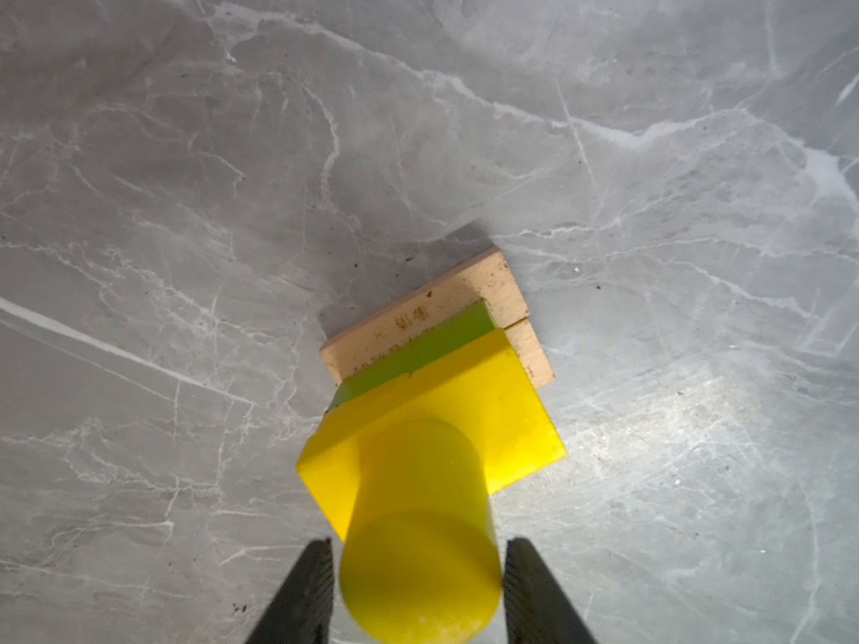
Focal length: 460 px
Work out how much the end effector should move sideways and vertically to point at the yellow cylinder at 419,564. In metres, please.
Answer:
Right: 0.001 meters, up: 0.013 meters.
